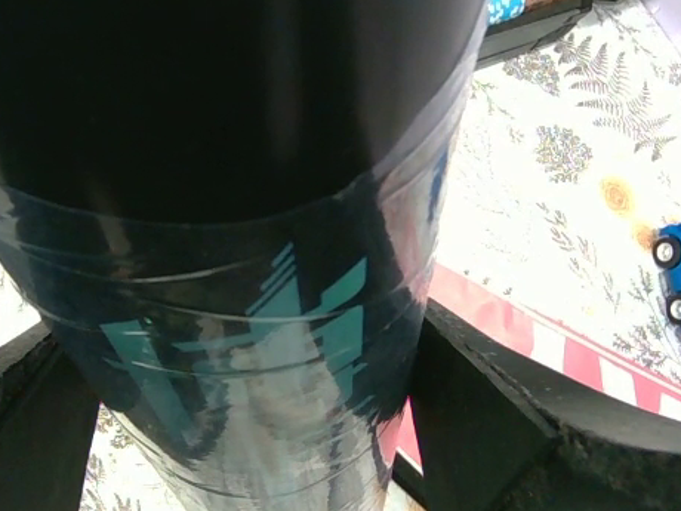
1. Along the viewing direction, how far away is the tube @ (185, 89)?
51 millimetres
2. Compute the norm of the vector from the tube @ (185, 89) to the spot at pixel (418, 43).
22 millimetres
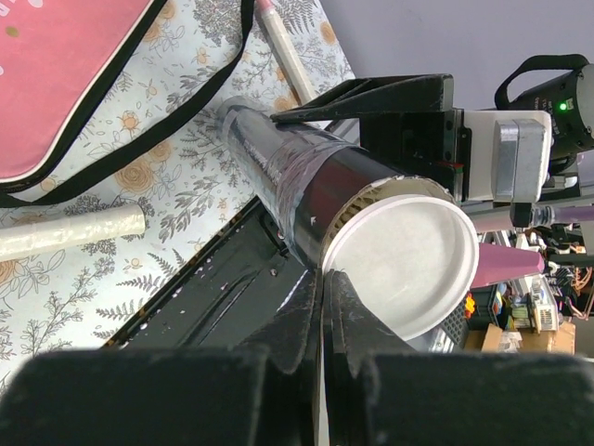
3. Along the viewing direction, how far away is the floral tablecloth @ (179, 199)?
457 millimetres
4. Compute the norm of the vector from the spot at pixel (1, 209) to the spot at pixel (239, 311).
254 millimetres
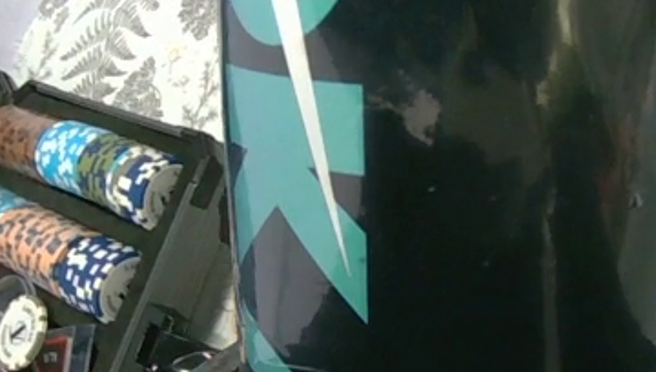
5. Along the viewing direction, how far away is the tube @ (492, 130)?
73 millimetres
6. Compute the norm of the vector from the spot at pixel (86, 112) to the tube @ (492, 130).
452 millimetres
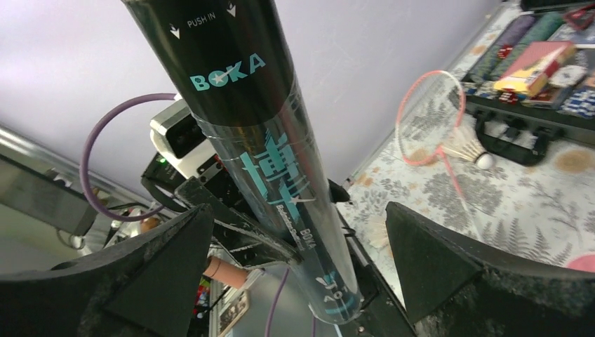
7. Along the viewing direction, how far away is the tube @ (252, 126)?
165 millimetres
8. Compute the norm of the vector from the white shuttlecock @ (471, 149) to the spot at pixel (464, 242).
507 millimetres
